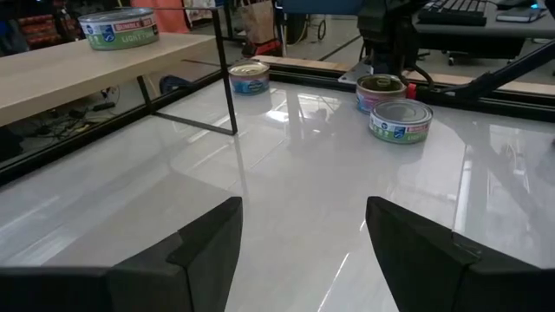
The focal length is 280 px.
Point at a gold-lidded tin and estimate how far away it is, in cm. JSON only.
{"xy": [380, 87], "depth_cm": 47.9}
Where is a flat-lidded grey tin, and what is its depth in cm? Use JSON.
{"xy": [400, 116], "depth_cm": 39.7}
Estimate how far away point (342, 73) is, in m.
0.608
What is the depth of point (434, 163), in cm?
35.5
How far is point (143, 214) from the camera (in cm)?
31.2
